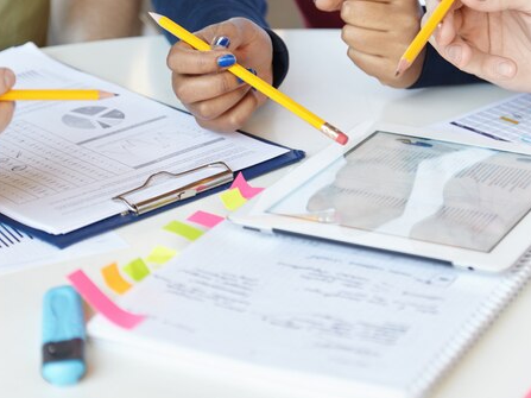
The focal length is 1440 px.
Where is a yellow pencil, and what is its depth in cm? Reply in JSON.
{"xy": [255, 82], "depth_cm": 121.1}
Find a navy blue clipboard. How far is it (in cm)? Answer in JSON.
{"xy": [128, 219], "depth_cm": 111.4}
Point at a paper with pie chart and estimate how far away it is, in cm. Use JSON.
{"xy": [92, 146], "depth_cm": 124.3}
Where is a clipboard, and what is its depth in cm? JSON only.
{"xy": [152, 201], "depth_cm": 113.3}
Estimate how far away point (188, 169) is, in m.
1.196
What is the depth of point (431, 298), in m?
0.974
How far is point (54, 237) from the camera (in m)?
1.089
